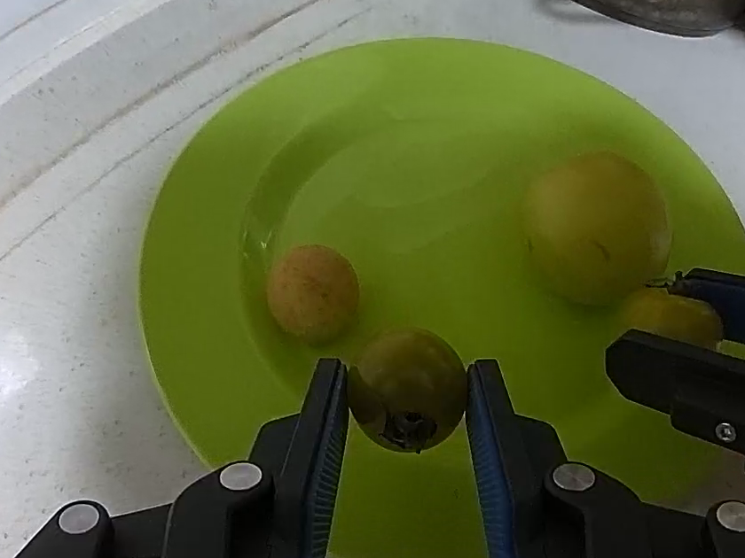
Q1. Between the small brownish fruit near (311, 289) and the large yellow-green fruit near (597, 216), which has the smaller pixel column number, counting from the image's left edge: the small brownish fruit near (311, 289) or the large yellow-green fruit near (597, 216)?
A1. the small brownish fruit

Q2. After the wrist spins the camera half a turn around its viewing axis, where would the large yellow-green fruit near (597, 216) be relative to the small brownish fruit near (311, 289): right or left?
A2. left

